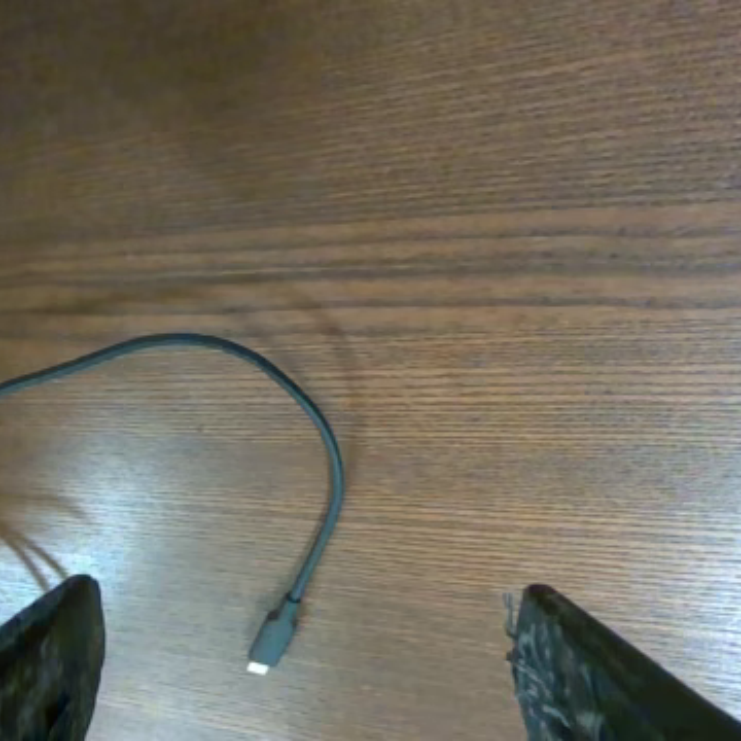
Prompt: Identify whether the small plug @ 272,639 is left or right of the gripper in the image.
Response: left

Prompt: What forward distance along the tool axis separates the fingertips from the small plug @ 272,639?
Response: 124 mm

